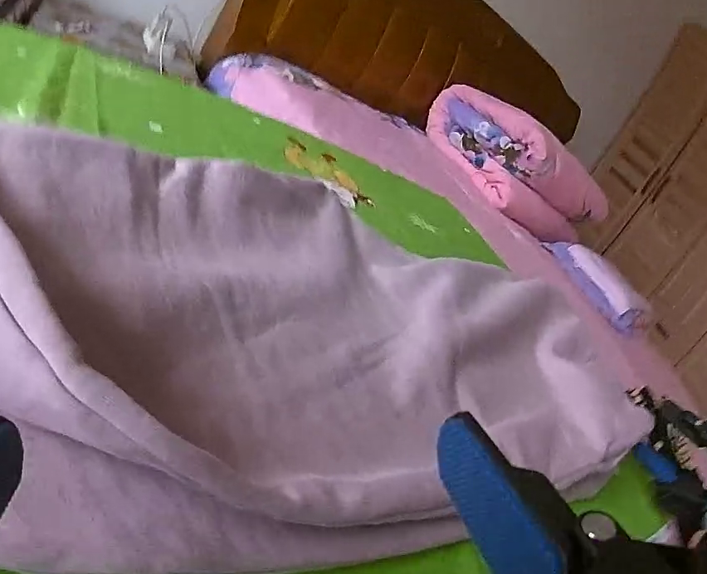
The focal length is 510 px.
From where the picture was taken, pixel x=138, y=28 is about 51.3 in away.
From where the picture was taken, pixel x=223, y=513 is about 7.1 in away.
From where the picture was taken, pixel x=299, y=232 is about 14.4 in away.
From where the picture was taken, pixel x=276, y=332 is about 11.0 in away.
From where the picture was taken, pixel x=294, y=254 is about 13.5 in away.
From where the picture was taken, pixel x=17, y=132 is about 9.9 in away.
